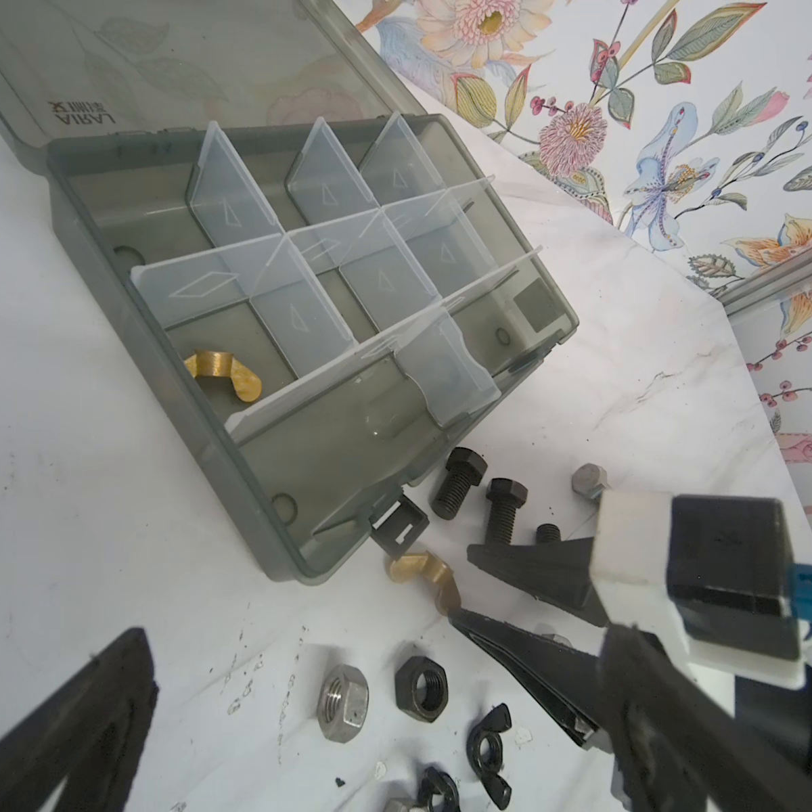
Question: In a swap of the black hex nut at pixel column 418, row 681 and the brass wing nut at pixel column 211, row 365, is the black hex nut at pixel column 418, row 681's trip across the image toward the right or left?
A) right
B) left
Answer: B)

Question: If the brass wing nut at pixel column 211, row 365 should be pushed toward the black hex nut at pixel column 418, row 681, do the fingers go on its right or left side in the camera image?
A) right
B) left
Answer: B)

